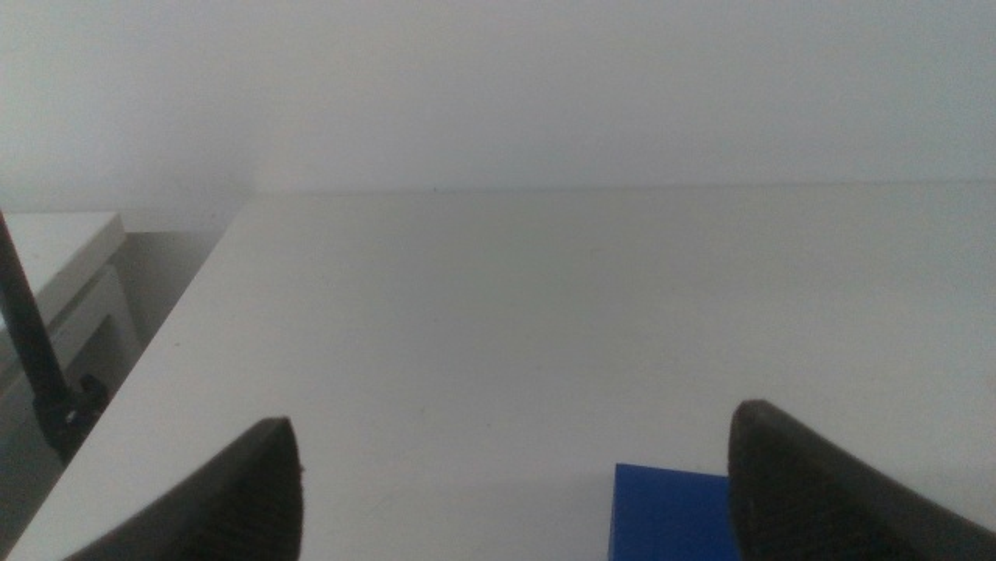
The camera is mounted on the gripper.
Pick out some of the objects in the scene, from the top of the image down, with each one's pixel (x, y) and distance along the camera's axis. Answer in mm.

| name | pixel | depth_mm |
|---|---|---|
| black pole | [25, 326] | 431 |
| blue box | [657, 515] | 241 |

